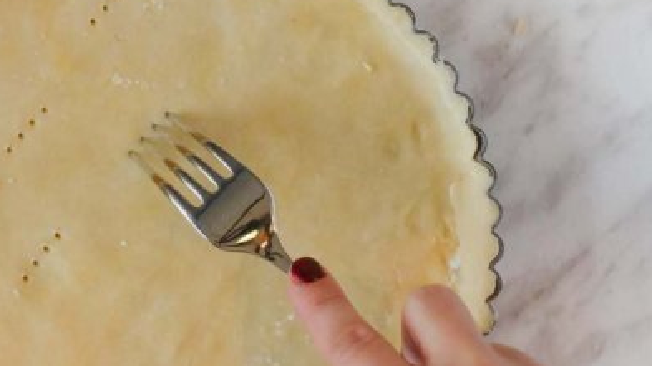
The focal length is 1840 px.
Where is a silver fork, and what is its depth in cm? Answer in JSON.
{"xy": [213, 191], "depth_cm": 67.1}
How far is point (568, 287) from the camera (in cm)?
73.5
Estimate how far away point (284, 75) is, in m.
0.693
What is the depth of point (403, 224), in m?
0.693
